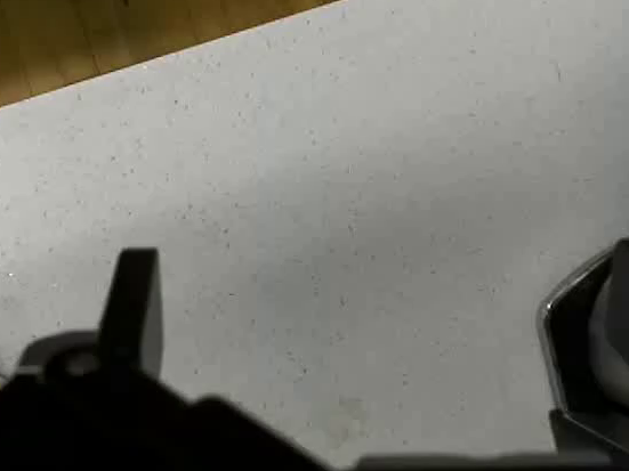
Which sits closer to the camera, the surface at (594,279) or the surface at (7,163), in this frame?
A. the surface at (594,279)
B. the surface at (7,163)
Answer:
B.
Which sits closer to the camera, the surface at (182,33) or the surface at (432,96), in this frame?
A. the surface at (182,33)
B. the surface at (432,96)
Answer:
B.
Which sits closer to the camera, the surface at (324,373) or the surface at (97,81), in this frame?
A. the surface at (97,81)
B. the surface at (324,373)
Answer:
A.
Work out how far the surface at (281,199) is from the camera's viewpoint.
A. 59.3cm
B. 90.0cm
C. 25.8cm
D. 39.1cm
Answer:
A.
